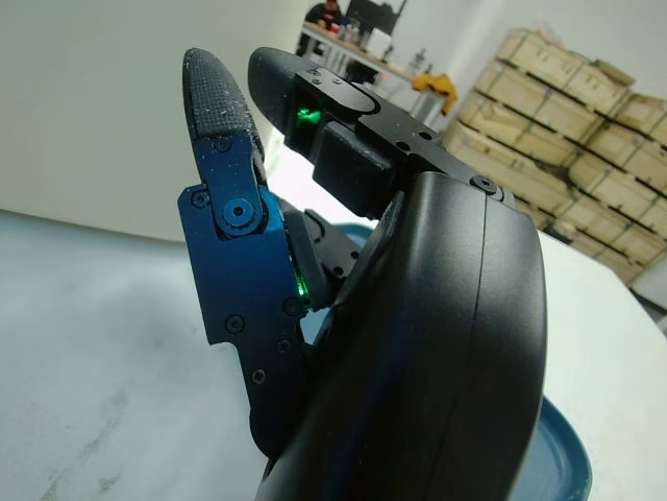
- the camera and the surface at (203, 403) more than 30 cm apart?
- nope
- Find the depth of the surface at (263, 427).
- 7 cm
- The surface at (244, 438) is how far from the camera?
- 14 cm
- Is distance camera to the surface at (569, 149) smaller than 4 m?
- yep
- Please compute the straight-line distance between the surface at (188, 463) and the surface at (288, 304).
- 10 cm
